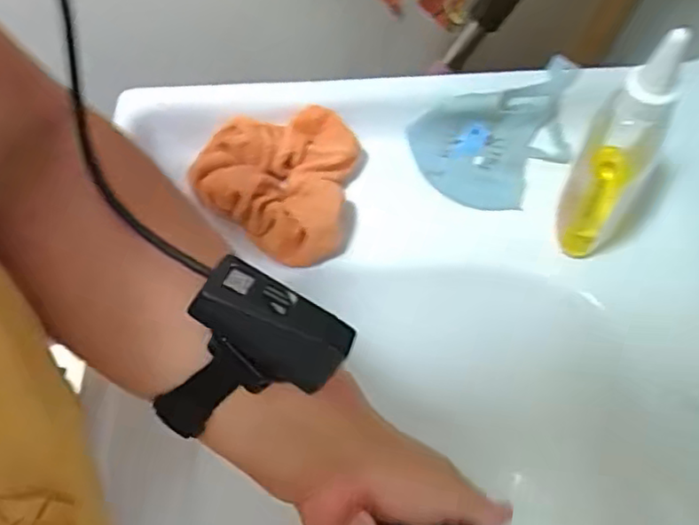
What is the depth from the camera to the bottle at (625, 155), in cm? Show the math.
Opposite edges: (672, 28), (573, 257)
Real size across the view ≈ 15.0 cm
Size in the image = √((672 - 573)² + (257 - 28)²) = 249 px
Focal length ≈ 630 px
Distance = focal length × real size / size in the image = 630 × 15.0 / 249 = 38.0 cm
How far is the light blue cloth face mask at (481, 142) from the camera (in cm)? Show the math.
Opposite edges: (408, 141), (566, 142)
Real size across the view ≈ 11.9 cm
Size in the image = √((566 - 408)² + (142 - 141)²) = 158 px
Distance = focal length × real size / size in the image = 630 × 11.9 / 158 = 47.4 cm
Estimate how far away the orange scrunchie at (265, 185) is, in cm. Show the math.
Opposite edges: (188, 169), (356, 168)
Real size across the view ≈ 12.2 cm
Size in the image = √((356 - 188)² + (169 - 168)²) = 168 px
Distance = focal length × real size / size in the image = 630 × 12.2 / 168 = 45.8 cm
